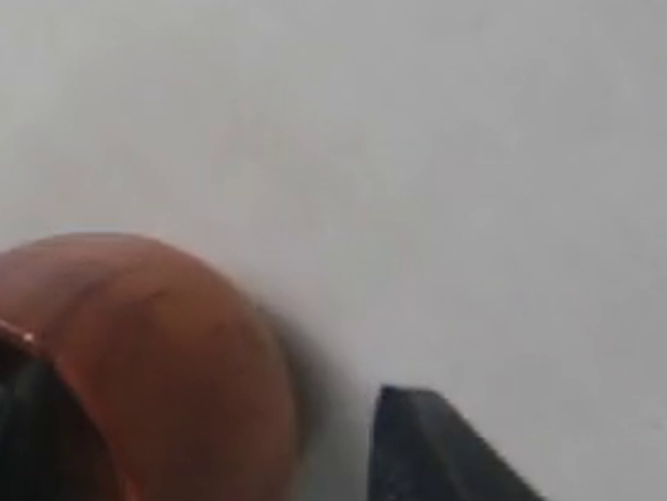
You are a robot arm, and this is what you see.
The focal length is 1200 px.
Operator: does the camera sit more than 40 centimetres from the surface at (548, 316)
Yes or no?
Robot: no
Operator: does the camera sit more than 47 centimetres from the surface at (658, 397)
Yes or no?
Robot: no
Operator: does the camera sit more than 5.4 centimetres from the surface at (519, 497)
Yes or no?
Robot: yes
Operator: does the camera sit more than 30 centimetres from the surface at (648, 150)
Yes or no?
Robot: no
